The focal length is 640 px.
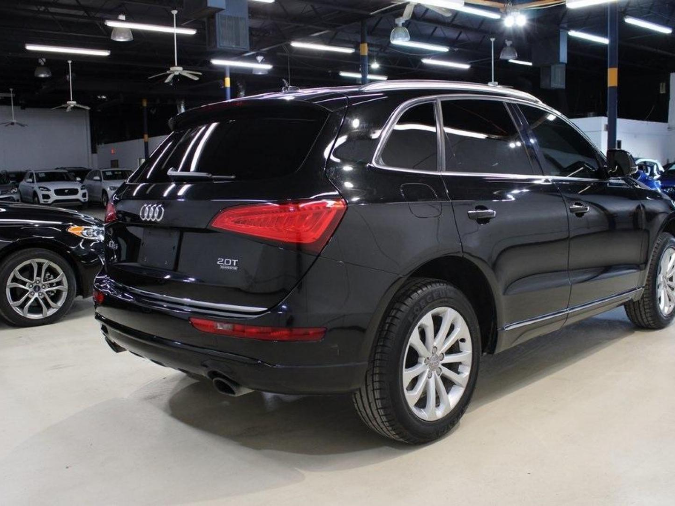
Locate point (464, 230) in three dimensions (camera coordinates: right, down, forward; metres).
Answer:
(0.56, -0.10, 2.79)

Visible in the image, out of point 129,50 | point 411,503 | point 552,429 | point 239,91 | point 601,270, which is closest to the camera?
point 411,503

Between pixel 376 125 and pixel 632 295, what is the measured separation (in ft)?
8.05

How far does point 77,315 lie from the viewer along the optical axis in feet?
18.6

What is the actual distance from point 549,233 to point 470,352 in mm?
829

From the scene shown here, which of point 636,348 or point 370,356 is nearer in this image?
point 370,356

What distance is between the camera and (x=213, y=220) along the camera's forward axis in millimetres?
2479

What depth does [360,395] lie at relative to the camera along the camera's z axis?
257 cm

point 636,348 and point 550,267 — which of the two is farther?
point 636,348

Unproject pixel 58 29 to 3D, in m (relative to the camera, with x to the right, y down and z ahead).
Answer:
(-8.04, -6.43, 18.56)

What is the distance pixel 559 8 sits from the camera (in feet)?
58.7

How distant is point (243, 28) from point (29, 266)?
10.5m

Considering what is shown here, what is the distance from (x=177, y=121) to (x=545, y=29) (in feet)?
60.7

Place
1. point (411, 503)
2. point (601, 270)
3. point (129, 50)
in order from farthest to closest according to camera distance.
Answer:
point (129, 50) → point (601, 270) → point (411, 503)

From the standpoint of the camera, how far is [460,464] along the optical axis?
2.61m

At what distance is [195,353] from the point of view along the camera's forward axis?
2508mm

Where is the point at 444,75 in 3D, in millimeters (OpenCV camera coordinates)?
(5082, -8434, 30245)

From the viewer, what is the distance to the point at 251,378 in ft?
7.85

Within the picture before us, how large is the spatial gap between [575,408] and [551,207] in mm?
1024

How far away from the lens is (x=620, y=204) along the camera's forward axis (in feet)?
12.8

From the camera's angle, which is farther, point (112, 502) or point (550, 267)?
point (550, 267)

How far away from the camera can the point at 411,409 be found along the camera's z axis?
8.72ft

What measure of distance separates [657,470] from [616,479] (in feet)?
0.67
